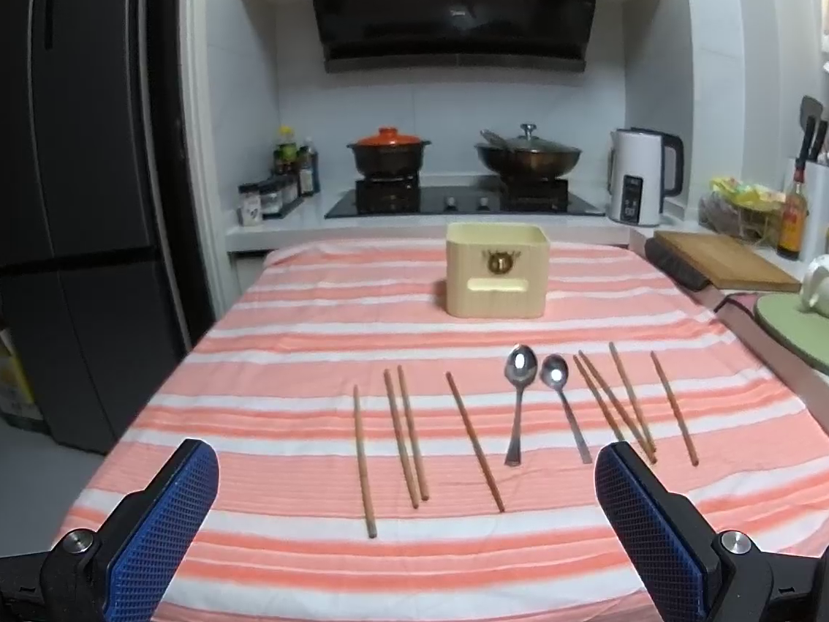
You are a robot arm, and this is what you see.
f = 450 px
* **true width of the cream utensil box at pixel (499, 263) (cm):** 15.7
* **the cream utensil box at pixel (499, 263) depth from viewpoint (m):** 0.668
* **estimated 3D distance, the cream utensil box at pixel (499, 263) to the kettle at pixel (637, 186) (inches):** 22.6
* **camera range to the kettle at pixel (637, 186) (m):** 0.970
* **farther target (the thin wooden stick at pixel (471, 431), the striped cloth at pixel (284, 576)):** thin wooden stick
